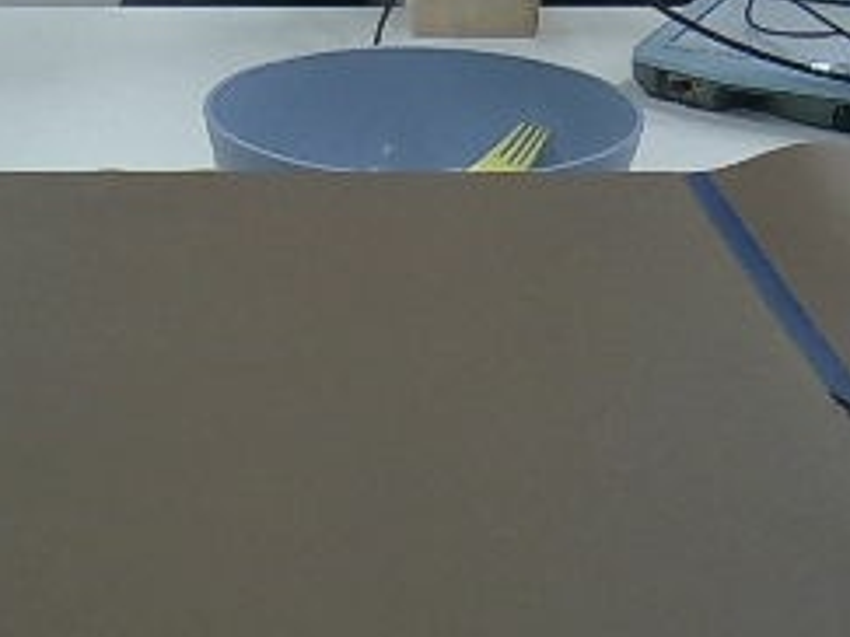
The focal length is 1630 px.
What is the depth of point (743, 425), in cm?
46.0
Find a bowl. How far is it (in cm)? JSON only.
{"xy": [351, 110], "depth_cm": 80.1}
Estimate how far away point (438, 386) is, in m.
0.48
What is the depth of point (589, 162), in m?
0.67
